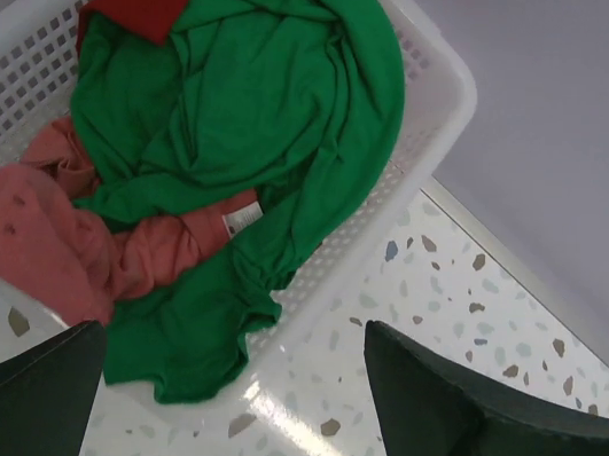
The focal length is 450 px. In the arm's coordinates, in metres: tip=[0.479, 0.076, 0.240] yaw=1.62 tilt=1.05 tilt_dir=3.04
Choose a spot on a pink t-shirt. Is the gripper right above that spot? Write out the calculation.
Pink t-shirt: at (33, 230)
Going straight down, the gripper lands at: (183, 335)
Error right in the picture ≈ -0.083 m
Error up in the picture ≈ 0.050 m
Picture right, in the arm's axes = (cos(yaw), sin(yaw)) = (cos(1.62), sin(1.62)) = (-0.049, 0.999)
Picture up, in the arm's axes = (-sin(yaw), cos(yaw)) = (-0.999, -0.049)
Move = error right × picture right + error up × picture up = -0.083 × (-0.049, 0.999) + 0.050 × (-0.999, -0.049) = (-0.046, -0.085) m
Target = tip + move = (0.479, 0.076) + (-0.046, -0.085) = (0.433, -0.009) m
Distance to move = √((-0.046)² + (-0.085)²) = 0.097 m
Lined up (within 0.02 m)? 0.097 ≥ 0.02, so no
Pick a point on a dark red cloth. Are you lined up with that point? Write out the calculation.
Dark red cloth: at (141, 0)
Going straight down, the gripper lands at: (183, 335)
Error right in the picture ≈ -0.039 m
Error up in the picture ≈ 0.213 m
Picture right, in the arm's axes = (cos(yaw), sin(yaw)) = (cos(1.62), sin(1.62)) = (-0.049, 0.999)
Picture up, in the arm's axes = (-sin(yaw), cos(yaw)) = (-0.999, -0.049)
Move = error right × picture right + error up × picture up = -0.039 × (-0.049, 0.999) + 0.213 × (-0.999, -0.049) = (-0.211, -0.049) m
Target = tip + move = (0.479, 0.076) + (-0.211, -0.049) = (0.268, 0.027) m
Distance to move = √((-0.211)² + (-0.049)²) = 0.217 m
Lined up (within 0.02 m)? 0.217 ≥ 0.02, so no
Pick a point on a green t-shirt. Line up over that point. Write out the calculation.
Green t-shirt: at (251, 103)
Going straight down, the gripper lands at: (183, 335)
Error right in the picture ≈ 0.035 m
Error up in the picture ≈ 0.148 m
Picture right, in the arm's axes = (cos(yaw), sin(yaw)) = (cos(1.62), sin(1.62)) = (-0.049, 0.999)
Picture up, in the arm's axes = (-sin(yaw), cos(yaw)) = (-0.999, -0.049)
Move = error right × picture right + error up × picture up = 0.035 × (-0.049, 0.999) + 0.148 × (-0.999, -0.049) = (-0.150, 0.028) m
Target = tip + move = (0.479, 0.076) + (-0.150, 0.028) = (0.329, 0.104) m
Distance to move = √((-0.150)² + 0.028²) = 0.153 m
Lined up already (within 0.02 m)? 0.153 ≥ 0.02, so no
